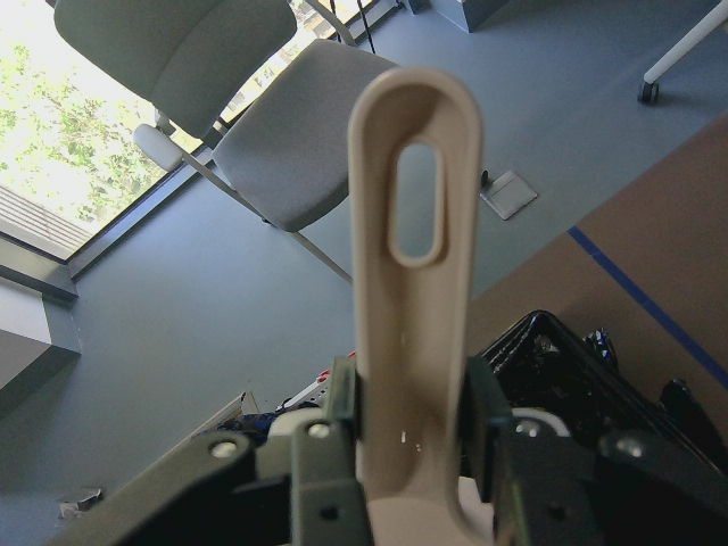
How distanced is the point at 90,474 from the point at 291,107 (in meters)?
1.411

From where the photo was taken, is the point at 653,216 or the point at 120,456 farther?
the point at 120,456

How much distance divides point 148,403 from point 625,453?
192.7cm

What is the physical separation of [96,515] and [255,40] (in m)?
1.384

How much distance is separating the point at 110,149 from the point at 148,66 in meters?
1.017

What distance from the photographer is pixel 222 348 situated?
176.2 cm

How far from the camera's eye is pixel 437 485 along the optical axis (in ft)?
0.505

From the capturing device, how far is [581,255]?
1.635ft

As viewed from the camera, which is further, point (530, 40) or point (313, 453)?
point (530, 40)

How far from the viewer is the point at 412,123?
12.6 cm

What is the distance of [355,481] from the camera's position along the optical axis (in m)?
0.090

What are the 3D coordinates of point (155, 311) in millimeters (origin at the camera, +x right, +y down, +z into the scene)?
(-807, 153, 1987)

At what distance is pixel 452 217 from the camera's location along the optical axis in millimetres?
129

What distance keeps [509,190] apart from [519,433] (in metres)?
1.461

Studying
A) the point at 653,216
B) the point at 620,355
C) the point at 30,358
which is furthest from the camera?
the point at 30,358

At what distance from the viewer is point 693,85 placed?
139.5 centimetres

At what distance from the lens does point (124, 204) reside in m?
2.324

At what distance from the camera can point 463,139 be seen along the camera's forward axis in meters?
0.118

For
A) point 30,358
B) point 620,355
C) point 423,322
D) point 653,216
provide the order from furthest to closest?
point 30,358
point 653,216
point 620,355
point 423,322

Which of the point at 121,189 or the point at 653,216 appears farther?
the point at 121,189

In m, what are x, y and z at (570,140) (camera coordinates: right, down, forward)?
(0.568, -0.367, 1.485)

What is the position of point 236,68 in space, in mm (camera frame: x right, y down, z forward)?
(-334, -507, 1322)

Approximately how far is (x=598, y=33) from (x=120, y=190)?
193.2 cm
